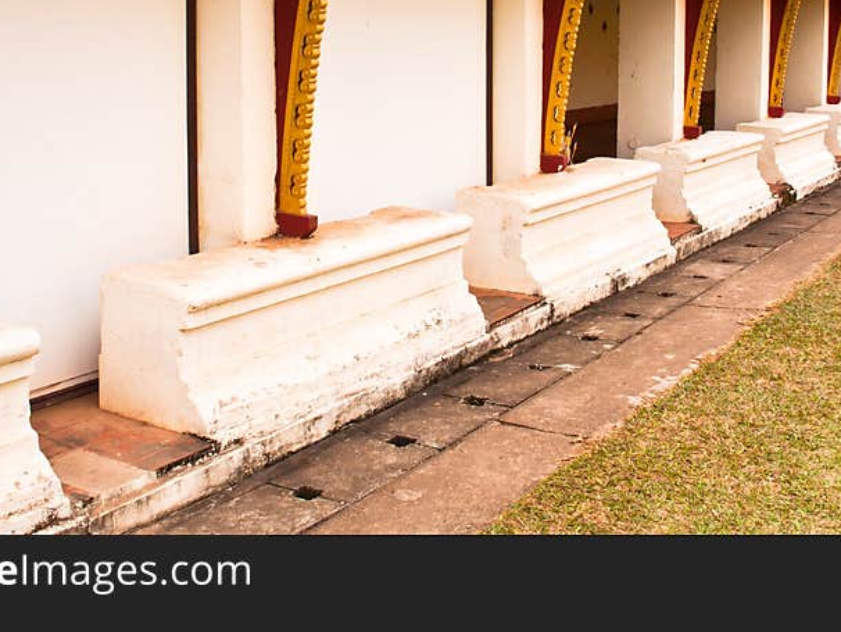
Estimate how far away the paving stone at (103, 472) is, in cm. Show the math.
Edge pixels: (51, 458), (143, 487)
Actual size ~ 34.0 cm
Size in the image = sqrt((143 - 51)**2 + (487 - 458)**2) = 96 px
Focal length ~ 1130 px
Depth = focal length * actual size / size in the image = 1130 * 34.0 / 96 = 400.2 cm
